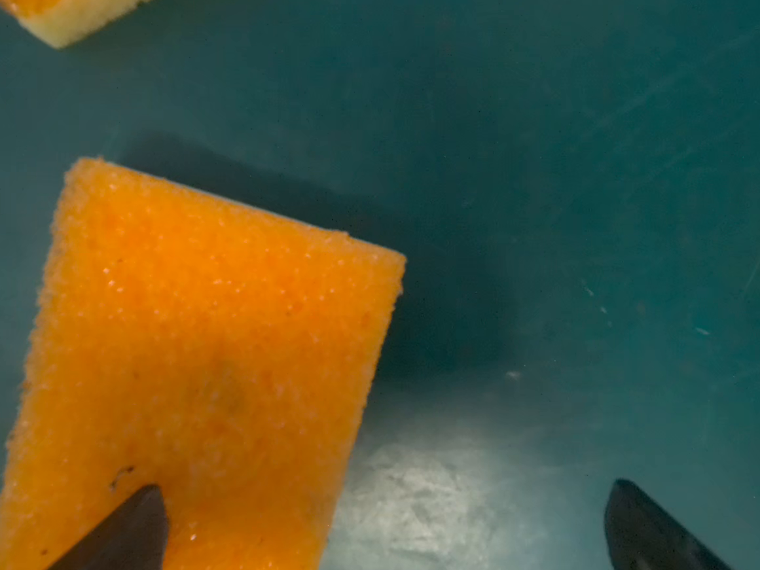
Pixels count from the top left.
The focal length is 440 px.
Vertical offset of the orange sponge seen at (212,321) w.r.t. gripper axis, end-effector frame.
A: 0.033 m down
B: 0.033 m up
B
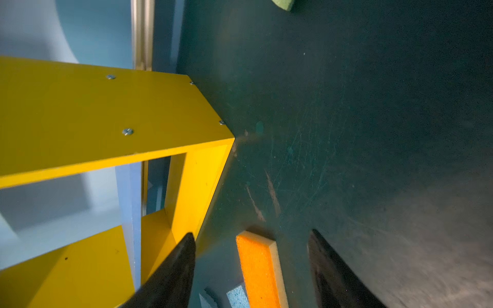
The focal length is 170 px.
Vertical offset of the orange sponge seen at (257,249) w.r.t. gripper axis, end-effector frame.
A: 0.146 m down
B: 0.146 m up
A
